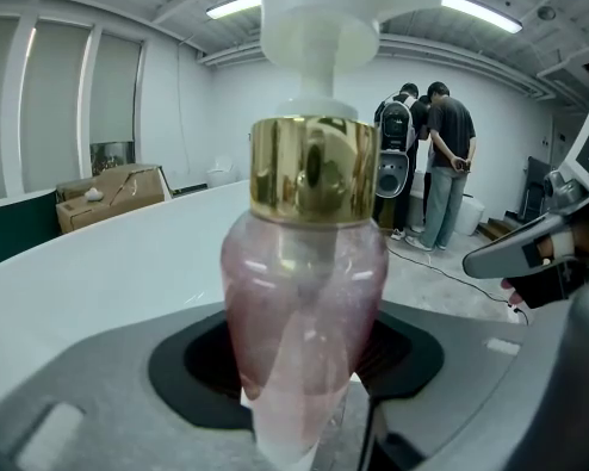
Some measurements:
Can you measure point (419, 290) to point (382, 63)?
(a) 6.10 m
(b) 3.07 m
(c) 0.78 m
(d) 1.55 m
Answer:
b
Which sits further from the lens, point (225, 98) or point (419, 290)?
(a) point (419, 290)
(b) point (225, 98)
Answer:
b
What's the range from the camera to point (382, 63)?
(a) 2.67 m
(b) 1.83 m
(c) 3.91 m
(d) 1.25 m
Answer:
b
